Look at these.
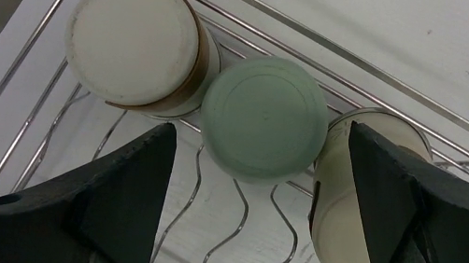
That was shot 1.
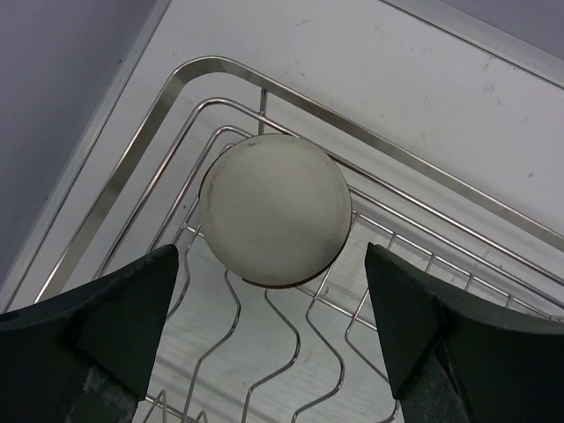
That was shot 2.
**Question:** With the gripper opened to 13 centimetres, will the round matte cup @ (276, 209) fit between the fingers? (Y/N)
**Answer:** Y

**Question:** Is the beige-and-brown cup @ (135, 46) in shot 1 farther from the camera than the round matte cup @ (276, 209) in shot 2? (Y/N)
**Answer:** Y

